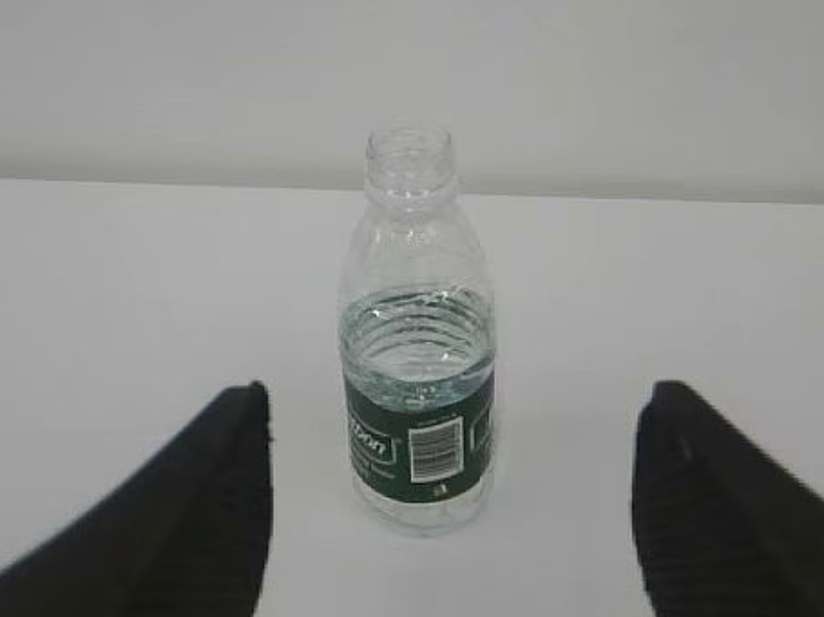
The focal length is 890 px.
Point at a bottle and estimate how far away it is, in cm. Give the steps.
Location: (421, 371)
Edge pixels: (339, 335), (495, 324)
Apparent span = √((495 − 339)² + (335 − 324)²) = 156 px
Real span ≈ 5.9 cm
Depth = focal length × real span ÷ apparent span = 890 × 5.9 ÷ 156 = 33.7 cm
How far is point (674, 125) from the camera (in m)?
0.582
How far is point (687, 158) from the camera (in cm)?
59.6
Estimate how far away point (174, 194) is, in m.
0.599
